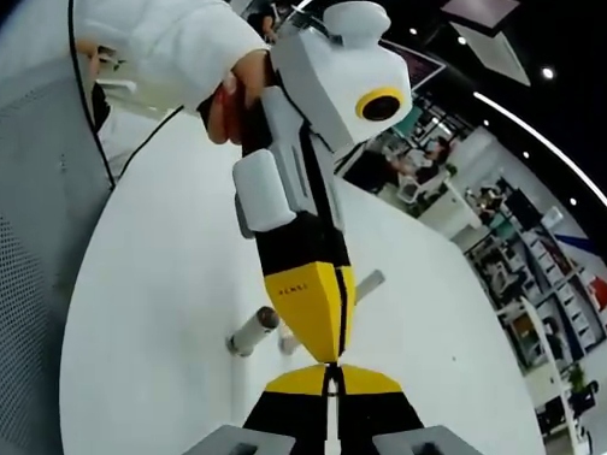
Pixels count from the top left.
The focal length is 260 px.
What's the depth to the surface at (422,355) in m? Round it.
0.3
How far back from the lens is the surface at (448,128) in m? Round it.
4.8
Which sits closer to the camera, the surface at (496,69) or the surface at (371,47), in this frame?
surface at (371,47)
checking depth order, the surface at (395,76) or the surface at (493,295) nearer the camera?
surface at (395,76)
